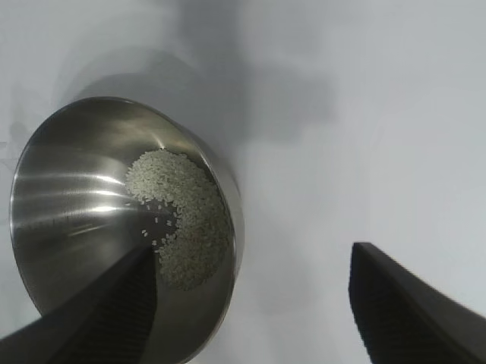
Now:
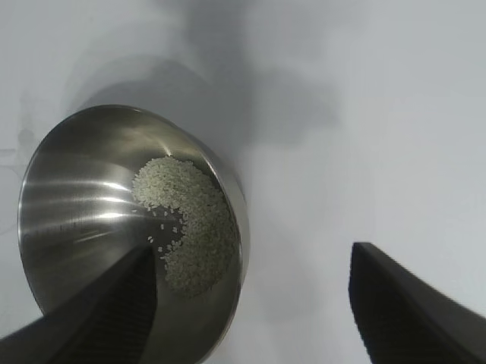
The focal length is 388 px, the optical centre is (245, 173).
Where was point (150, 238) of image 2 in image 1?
[144, 231]
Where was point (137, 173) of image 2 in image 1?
[131, 166]
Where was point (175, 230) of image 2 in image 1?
[169, 224]
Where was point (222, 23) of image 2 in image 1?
[216, 14]
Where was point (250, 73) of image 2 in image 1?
[244, 66]
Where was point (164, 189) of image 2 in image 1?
[158, 182]
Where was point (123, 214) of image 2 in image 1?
[116, 208]
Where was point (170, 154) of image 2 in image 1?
[164, 147]
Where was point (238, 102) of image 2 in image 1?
[232, 95]
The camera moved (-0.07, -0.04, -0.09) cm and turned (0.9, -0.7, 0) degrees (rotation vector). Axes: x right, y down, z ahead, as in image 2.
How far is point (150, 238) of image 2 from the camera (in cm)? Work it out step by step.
Match in image 1: (144, 231)
Lens distortion: small
Without the rotation = (144, 231) rotated by (-0.9, 0.7, 0) degrees = (149, 237)
Disparity in x = 149 - 150 = -1 px, too small to triangulate
Depth ≈ 35.0 cm
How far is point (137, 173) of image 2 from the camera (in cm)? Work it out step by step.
Match in image 1: (131, 166)
Lens distortion: small
Without the rotation = (131, 166) rotated by (-0.9, 0.7, 0) degrees = (136, 172)
Disparity in x = 136 - 137 = -1 px, too small to triangulate
Depth ≈ 34.4 cm
